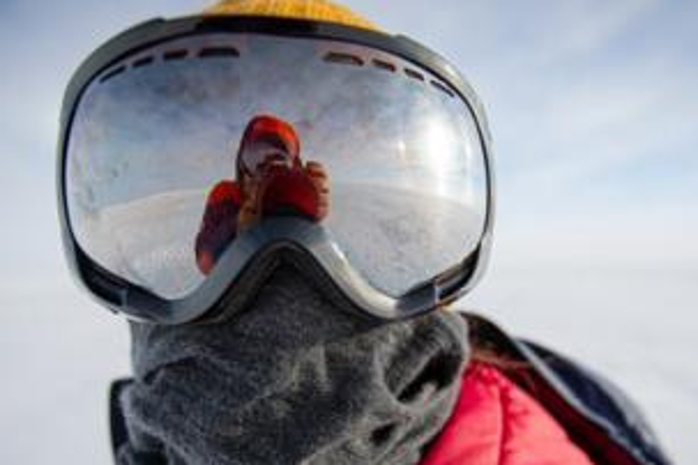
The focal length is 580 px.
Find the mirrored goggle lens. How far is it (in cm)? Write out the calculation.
Location: (272, 159)
Edges: (70, 155), (484, 164)
Apparent size = √((484 − 70)² + (164 − 155)²) = 414 px
Actual size ≈ 17.3 cm
Distance from the camera = focal length × actual size ÷ apparent size = 580 × 17.3 ÷ 414 = 24.2 cm
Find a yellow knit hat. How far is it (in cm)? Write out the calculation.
Location: (289, 8)
Edges: (203, 10), (378, 28)
Apparent size = √((378 − 203)² + (28 − 10)²) = 176 px
Actual size ≈ 7.7 cm
Distance from the camera = focal length × actual size ÷ apparent size = 580 × 7.7 ÷ 176 = 25.4 cm
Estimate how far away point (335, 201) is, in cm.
24.0
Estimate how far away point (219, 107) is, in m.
0.24
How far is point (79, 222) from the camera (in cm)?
25.1
